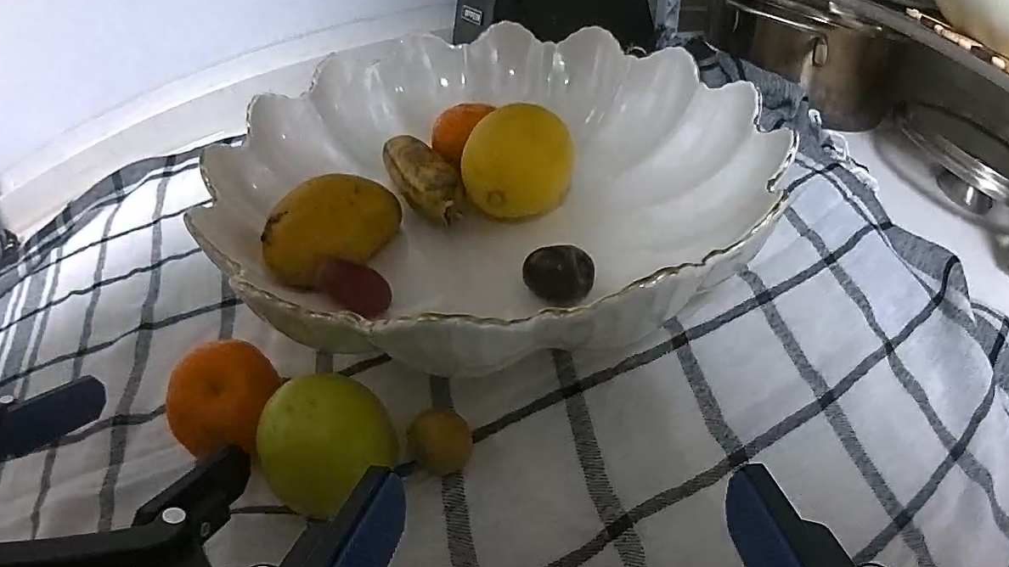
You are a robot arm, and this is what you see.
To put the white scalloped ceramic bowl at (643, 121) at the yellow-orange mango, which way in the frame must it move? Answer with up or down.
down

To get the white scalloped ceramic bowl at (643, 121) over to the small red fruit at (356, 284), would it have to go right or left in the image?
left

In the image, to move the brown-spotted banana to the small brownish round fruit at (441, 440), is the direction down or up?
down

